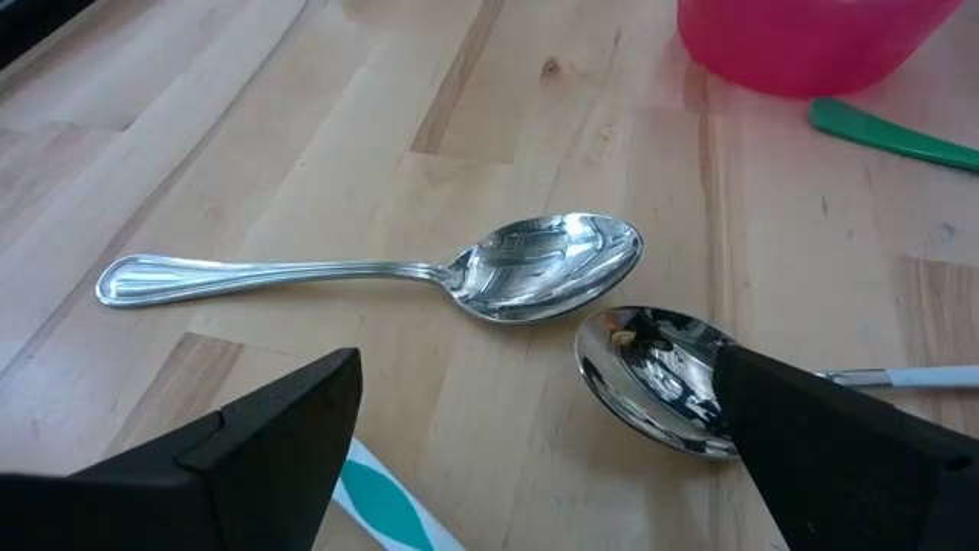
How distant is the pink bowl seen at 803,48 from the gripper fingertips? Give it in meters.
0.180 m

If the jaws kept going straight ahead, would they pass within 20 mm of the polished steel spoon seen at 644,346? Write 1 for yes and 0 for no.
0

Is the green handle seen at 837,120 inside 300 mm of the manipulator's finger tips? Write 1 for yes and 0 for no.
1

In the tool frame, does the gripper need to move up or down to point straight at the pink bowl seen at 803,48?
up

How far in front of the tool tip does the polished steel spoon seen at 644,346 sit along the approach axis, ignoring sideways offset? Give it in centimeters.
2.3 cm

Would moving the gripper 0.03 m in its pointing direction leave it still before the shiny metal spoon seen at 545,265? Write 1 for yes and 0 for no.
1

